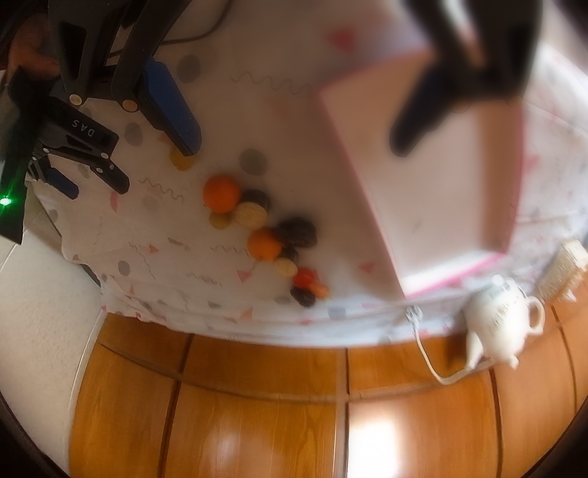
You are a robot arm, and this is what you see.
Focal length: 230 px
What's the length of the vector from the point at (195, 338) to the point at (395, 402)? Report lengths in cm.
49.6cm

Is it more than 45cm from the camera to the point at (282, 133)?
no

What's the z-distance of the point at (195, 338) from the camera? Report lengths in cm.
48.4cm

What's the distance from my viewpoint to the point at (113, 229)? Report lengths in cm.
30.0cm

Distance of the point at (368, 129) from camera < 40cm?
yes

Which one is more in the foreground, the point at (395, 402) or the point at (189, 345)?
the point at (395, 402)

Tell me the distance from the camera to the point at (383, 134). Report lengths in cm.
18.0cm

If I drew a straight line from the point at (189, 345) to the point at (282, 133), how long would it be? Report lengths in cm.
54.9cm

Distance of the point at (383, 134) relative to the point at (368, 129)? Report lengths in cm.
1.5cm

